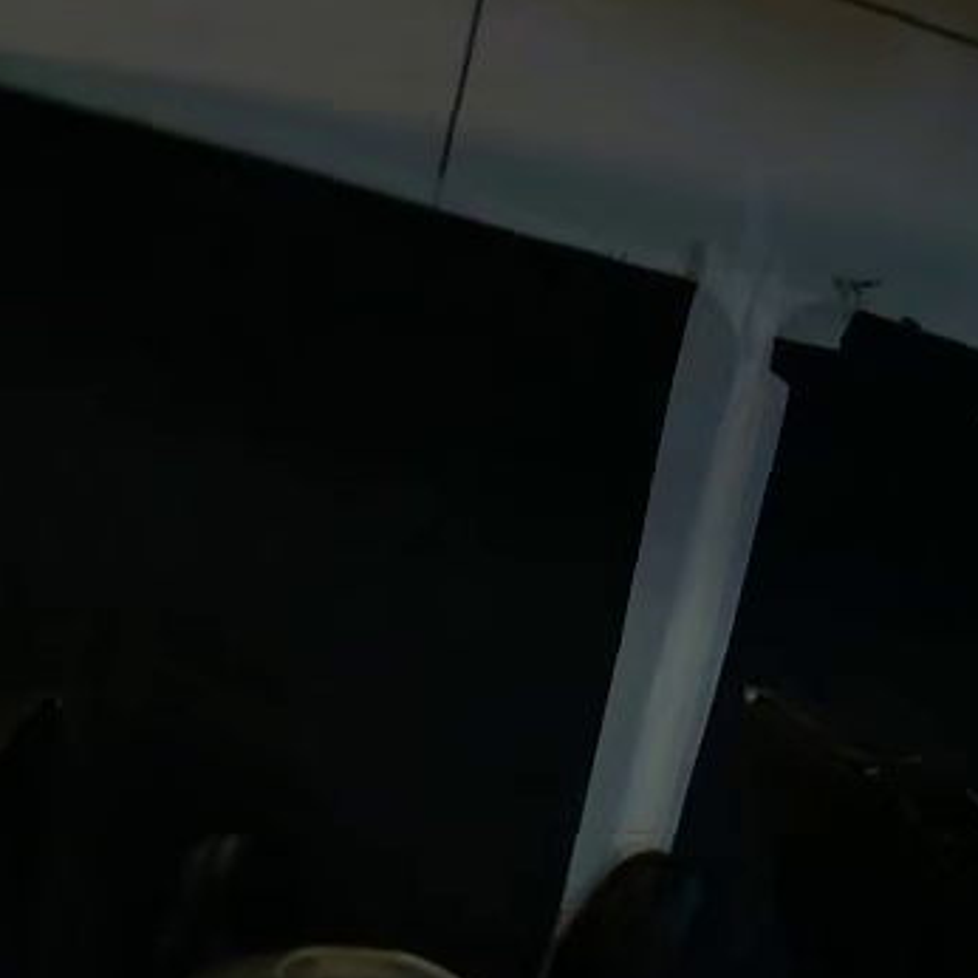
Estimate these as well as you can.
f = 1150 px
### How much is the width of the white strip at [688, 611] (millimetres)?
69

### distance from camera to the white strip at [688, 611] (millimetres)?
689

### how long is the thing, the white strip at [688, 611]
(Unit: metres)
0.382

